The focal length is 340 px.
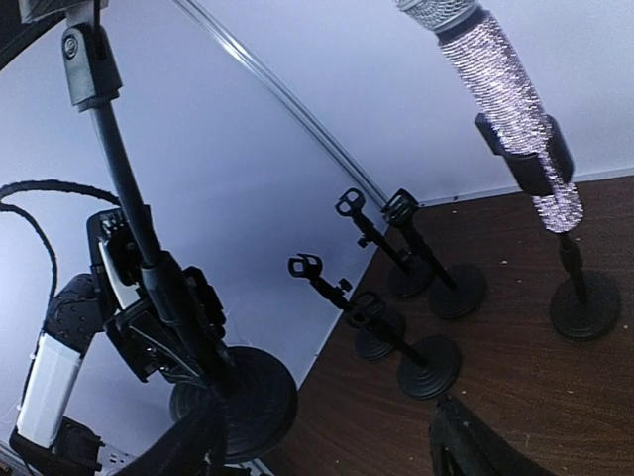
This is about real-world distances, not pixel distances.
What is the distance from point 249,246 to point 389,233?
14.16 inches

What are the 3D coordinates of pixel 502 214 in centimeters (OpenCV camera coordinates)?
(36.0, -4.2, 60.3)

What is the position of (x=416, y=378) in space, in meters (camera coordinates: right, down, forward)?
(0.150, 0.226, 0.488)

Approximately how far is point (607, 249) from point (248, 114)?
2.497 feet

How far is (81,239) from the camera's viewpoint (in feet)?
1.696

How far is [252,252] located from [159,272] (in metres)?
0.558

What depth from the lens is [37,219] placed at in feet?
1.525

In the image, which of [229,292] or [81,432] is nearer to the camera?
[81,432]

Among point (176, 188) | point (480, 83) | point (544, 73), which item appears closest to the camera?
point (480, 83)

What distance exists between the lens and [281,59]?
2.279ft

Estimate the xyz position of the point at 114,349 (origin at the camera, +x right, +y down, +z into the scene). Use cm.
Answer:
(-40.7, 22.3, 54.8)

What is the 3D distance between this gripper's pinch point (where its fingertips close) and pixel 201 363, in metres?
0.141

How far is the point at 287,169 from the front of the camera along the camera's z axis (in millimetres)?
782

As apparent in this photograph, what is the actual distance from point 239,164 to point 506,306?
598 millimetres

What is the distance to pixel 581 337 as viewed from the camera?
1.096 ft

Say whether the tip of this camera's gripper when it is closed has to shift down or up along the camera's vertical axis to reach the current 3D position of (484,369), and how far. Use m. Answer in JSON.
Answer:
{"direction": "down", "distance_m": 0.142}

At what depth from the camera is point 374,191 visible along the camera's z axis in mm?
919

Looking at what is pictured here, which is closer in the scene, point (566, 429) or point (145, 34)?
point (566, 429)

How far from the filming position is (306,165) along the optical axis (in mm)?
814

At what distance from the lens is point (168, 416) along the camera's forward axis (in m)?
0.591

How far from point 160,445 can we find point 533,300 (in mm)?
526

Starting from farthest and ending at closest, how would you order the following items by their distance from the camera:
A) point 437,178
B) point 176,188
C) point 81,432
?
1. point 437,178
2. point 176,188
3. point 81,432

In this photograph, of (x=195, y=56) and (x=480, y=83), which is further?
(x=195, y=56)

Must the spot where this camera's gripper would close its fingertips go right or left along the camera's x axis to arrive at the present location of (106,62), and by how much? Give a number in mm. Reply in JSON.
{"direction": "left", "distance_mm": 96}

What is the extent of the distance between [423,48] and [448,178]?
0.323 meters

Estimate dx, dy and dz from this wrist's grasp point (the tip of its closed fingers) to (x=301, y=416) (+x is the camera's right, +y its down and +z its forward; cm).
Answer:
(-4.3, 31.5, 52.7)

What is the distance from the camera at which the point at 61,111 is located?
0.492m
